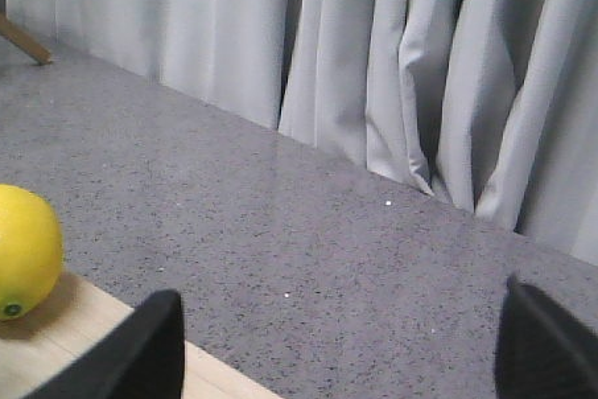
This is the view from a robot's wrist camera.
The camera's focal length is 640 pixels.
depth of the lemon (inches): 14
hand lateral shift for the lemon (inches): left by 7
